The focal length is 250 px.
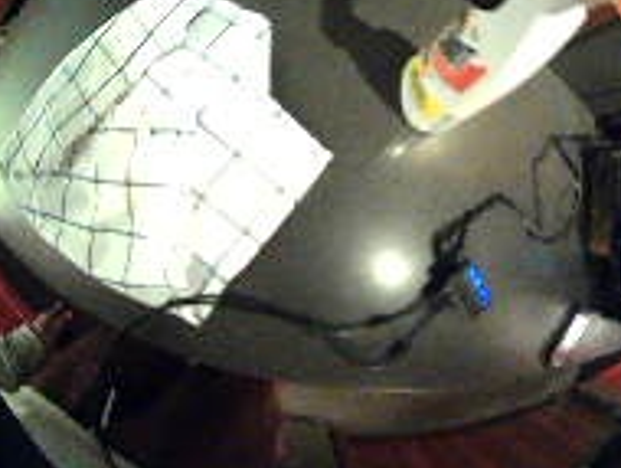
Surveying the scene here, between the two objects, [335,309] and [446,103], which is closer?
[446,103]

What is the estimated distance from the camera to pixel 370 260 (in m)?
0.288

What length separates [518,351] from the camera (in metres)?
0.339

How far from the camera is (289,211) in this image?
0.888 feet

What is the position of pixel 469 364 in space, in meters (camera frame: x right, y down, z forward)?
(0.246, 0.219, 0.327)

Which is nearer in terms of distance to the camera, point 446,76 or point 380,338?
point 446,76

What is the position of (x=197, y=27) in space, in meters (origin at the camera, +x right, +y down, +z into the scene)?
(-0.145, -0.248, 0.221)

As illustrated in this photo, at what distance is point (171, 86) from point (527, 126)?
0.538m

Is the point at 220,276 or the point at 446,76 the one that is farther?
the point at 220,276

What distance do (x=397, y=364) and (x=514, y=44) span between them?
0.383 m

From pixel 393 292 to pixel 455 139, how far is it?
218 mm

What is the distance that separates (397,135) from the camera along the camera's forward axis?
0.900 feet

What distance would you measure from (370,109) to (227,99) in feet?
0.556

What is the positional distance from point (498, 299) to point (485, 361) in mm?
112

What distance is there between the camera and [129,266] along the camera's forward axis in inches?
10.30

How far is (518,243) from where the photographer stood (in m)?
0.309

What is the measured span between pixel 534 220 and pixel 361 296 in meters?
0.309

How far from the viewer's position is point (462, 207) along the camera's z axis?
11.52 inches

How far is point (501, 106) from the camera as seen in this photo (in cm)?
28.8

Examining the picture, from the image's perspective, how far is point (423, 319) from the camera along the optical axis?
300 mm

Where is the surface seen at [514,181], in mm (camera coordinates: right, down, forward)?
(310, -67, 297)
